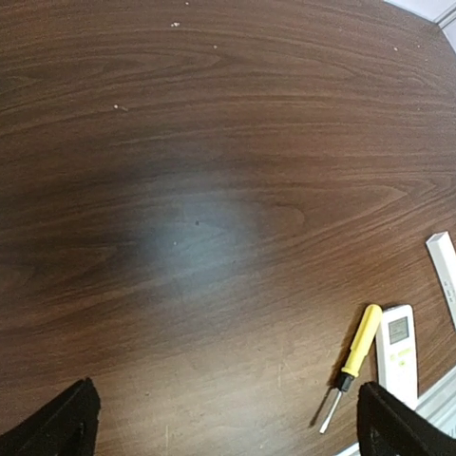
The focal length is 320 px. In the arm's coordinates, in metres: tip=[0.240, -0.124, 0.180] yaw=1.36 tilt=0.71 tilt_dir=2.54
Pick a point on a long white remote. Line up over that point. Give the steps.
Long white remote: pixel (396, 339)
Going straight down, the gripper lands at: (162, 344)
Gap right in the picture: about 0.255 m
Gap up in the picture: about -0.012 m
Picture right, in the arm's axes = (cos(yaw), sin(yaw)) = (cos(1.36), sin(1.36)) = (0.209, 0.978)
Picture up, in the arm's axes = (-sin(yaw), cos(yaw)) = (-0.978, 0.209)
Move = gap right * picture right + gap up * picture up = 0.255 * (0.209, 0.978) + (-0.012) * (-0.978, 0.209) = (0.065, 0.247) m
New position = tip + move = (0.240, -0.124) + (0.065, 0.247) = (0.305, 0.123) m
Distance to move = sqrt(0.065^2 + 0.247^2) = 0.255 m
Lined up to begin with (within 0.02 m)? 0.255 >= 0.02, so no
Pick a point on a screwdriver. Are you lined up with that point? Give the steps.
Screwdriver: pixel (372, 313)
Going straight down, the gripper lands at: (162, 344)
Gap right in the picture: about 0.217 m
Gap up in the picture: about 0.021 m
Picture right, in the arm's axes = (cos(yaw), sin(yaw)) = (cos(1.36), sin(1.36)) = (0.209, 0.978)
Picture up, in the arm's axes = (-sin(yaw), cos(yaw)) = (-0.978, 0.209)
Move = gap right * picture right + gap up * picture up = 0.217 * (0.209, 0.978) + 0.021 * (-0.978, 0.209) = (0.025, 0.217) m
New position = tip + move = (0.240, -0.124) + (0.025, 0.217) = (0.265, 0.093) m
Distance to move = sqrt(0.025^2 + 0.217^2) = 0.218 m
Lined up (within 0.02 m)? 0.218 >= 0.02, so no
